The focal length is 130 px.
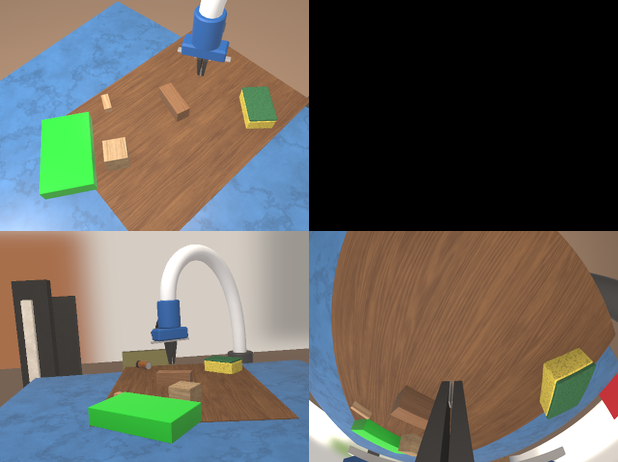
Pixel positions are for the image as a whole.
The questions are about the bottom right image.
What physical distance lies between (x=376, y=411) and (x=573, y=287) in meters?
0.365

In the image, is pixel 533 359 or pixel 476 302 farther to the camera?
pixel 533 359

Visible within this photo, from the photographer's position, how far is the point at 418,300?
0.338 ft

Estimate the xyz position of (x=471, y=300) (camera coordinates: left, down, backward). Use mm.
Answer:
(-6, -38, -104)

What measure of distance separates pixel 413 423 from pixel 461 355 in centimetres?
11.7

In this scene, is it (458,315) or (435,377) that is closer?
(458,315)

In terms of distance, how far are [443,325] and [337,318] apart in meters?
0.132

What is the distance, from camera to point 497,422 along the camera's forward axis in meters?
0.221

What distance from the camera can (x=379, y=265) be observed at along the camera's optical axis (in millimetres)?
83

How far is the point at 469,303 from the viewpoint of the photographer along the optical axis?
0.106 meters

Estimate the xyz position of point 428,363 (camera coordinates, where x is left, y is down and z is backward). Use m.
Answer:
(0.037, 0.019, -0.139)

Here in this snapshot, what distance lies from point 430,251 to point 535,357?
0.149 metres

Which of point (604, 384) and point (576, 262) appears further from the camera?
point (604, 384)

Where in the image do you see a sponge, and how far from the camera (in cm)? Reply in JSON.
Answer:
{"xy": [565, 382], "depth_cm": 10.7}

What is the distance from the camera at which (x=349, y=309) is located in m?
0.101

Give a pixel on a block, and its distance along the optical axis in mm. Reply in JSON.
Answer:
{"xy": [413, 407], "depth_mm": 142}

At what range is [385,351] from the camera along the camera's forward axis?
0.425ft

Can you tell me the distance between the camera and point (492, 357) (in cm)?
13.6

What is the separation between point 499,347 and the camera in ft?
0.424

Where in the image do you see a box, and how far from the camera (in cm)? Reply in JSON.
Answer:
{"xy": [377, 434], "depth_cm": 22.7}
